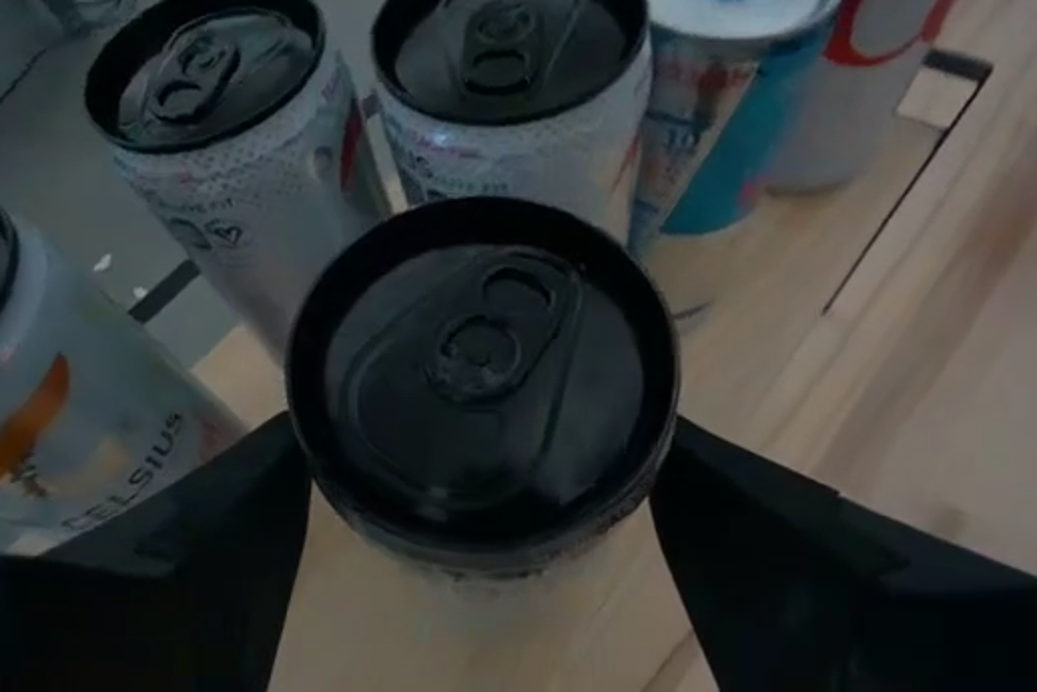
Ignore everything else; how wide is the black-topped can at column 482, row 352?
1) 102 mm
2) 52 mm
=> 2
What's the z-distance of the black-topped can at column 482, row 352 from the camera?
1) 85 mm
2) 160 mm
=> 1
